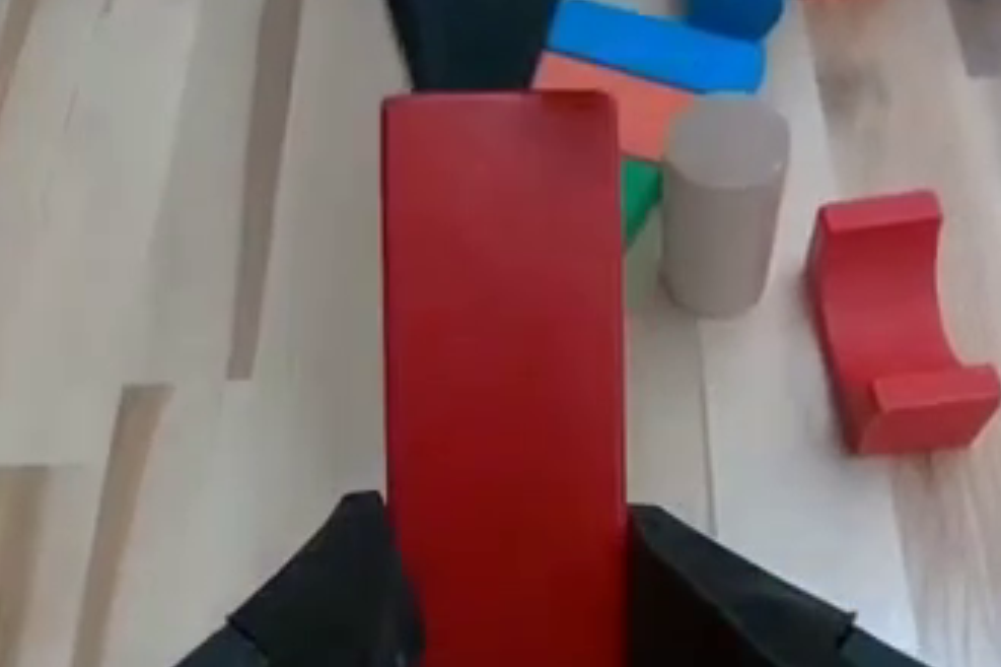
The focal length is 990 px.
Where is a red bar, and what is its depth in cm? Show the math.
Location: (500, 159)
Opposite edges: (386, 460), (620, 457)
Size in the image = √((620 − 386)² + (460 − 457)²) = 234 px
Real size ≈ 2.4 cm
Distance from the camera = focal length × real size / size in the image = 990 × 2.4 / 234 = 10.2 cm
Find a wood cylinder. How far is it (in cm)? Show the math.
Location: (728, 135)
Opposite edges: (664, 195), (778, 215)
Size in the image = √((778 − 664)² + (215 − 195)²) = 116 px
Real size ≈ 2.8 cm
Distance from the camera = focal length × real size / size in the image = 990 × 2.8 / 116 = 23.9 cm
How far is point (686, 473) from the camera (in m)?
0.263
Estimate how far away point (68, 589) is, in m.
0.286
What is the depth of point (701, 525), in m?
0.256
